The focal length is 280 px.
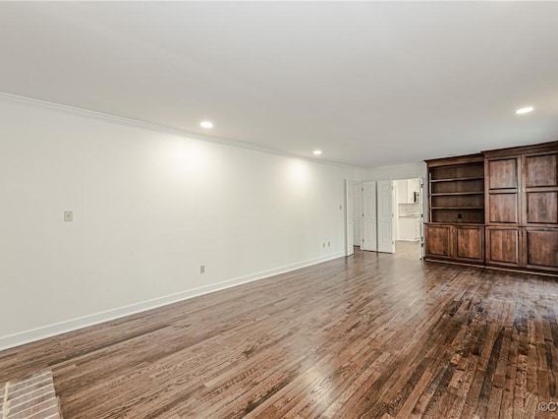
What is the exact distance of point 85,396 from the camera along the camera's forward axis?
2.15 m

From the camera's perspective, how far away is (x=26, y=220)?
120 inches

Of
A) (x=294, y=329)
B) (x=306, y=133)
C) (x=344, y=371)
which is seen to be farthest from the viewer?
(x=306, y=133)

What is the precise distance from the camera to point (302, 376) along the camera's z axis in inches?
89.6

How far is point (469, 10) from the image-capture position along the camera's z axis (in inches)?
65.3

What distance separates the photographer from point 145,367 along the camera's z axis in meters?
2.52

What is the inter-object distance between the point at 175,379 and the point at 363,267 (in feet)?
15.8

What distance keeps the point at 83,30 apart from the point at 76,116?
5.97ft

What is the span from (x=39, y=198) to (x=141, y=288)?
1.59m

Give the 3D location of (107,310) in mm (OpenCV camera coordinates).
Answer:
(-2134, 1257, 3570)

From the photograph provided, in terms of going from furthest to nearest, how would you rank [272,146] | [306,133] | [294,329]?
1. [272,146]
2. [306,133]
3. [294,329]

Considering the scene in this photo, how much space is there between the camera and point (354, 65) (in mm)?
2311

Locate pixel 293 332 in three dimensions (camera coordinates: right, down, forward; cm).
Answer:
(16, 135, 307)

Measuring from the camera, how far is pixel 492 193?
5.85 m

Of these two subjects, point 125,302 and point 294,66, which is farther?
point 125,302

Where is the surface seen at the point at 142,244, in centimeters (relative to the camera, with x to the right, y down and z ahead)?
(-185, 48, 388)

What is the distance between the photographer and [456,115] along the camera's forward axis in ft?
11.8

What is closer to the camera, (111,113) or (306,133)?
(111,113)

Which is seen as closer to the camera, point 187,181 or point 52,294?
point 52,294

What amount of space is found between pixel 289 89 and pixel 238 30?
38.9 inches

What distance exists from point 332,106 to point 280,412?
9.71 ft

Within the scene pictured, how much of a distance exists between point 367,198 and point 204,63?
23.0 feet

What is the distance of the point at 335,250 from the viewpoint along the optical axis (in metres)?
7.45
